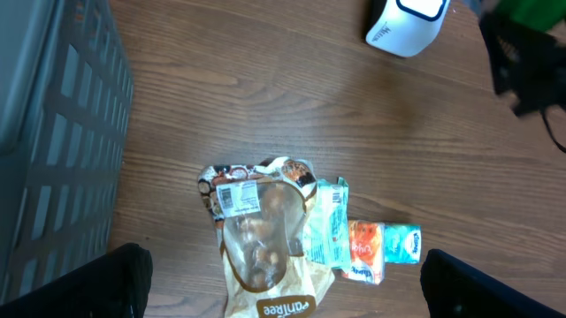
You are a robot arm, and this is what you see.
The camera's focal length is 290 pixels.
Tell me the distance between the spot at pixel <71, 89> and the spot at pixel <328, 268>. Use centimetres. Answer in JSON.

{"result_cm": 32.1}

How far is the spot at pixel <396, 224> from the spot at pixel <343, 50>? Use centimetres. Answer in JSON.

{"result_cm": 26.5}

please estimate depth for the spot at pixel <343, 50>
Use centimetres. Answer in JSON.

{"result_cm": 42.8}

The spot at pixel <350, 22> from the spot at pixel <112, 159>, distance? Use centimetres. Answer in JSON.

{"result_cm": 37.4}

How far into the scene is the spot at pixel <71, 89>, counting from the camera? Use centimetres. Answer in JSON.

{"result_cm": 15.6}

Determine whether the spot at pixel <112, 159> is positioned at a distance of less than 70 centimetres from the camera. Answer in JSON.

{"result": true}

